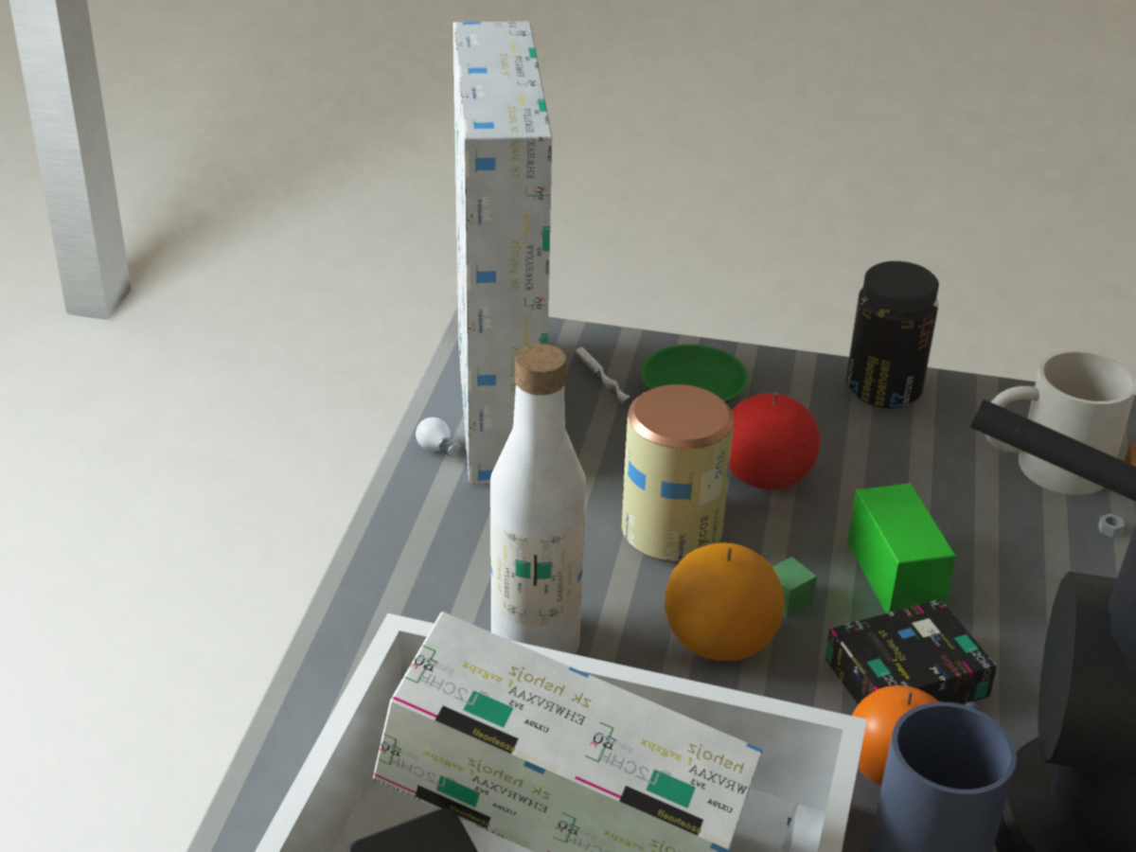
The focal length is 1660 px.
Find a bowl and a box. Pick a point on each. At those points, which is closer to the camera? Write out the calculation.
Bowl: at (696, 369), depth ≈ 138.9 cm
Box: at (912, 655), depth ≈ 108.3 cm
Compare the depths: 108.3 < 138.9
Closer: box
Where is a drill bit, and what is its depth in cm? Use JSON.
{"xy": [600, 374], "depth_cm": 137.2}
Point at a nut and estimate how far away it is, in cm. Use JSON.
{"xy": [1111, 525], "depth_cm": 122.9}
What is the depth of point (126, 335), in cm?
255.8
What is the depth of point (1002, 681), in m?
1.108
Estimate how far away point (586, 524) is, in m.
1.229
